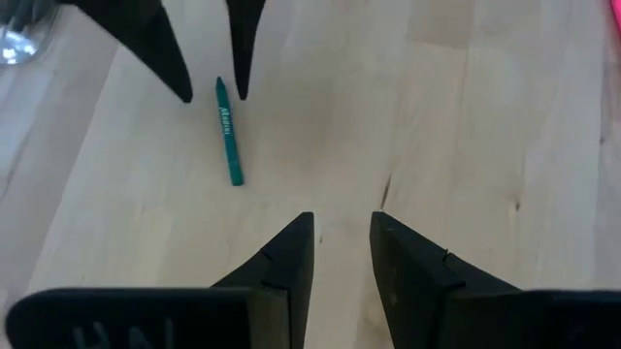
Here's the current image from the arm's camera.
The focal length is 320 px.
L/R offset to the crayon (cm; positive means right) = -7.5
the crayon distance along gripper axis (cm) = 13.9
